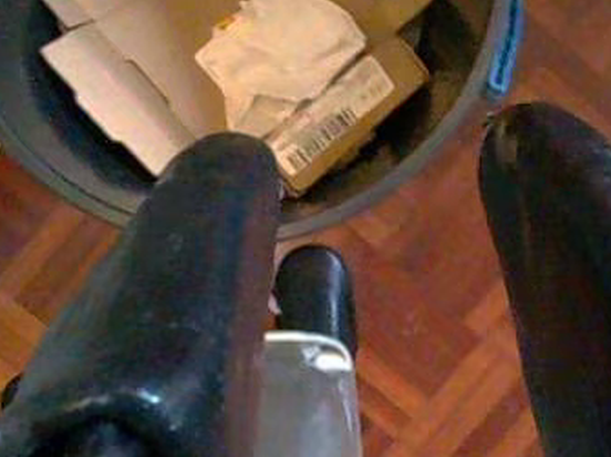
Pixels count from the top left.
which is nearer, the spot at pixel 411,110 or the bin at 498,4 the bin at 498,4
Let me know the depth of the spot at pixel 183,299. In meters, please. roughly 0.062 m
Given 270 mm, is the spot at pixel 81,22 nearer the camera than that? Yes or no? no
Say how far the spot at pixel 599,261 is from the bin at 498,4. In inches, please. roughly 12.3 in
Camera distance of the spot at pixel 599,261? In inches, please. roughly 2.5 in
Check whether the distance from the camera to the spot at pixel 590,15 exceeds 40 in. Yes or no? no
